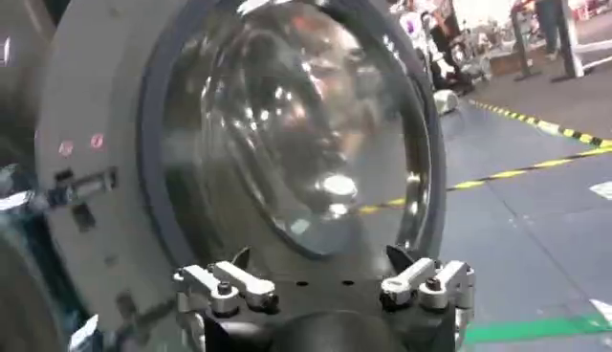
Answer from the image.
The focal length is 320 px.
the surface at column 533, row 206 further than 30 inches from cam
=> Yep.
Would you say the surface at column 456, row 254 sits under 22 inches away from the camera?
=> Nope.
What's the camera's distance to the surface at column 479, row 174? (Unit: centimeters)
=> Approx. 173.0 centimeters.
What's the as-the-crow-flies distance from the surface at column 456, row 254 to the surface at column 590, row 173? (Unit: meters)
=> Approx. 0.719 meters.
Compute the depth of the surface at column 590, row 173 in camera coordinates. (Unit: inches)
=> Approx. 49.6 inches.
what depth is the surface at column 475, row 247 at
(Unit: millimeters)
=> Approx. 1067 millimeters.
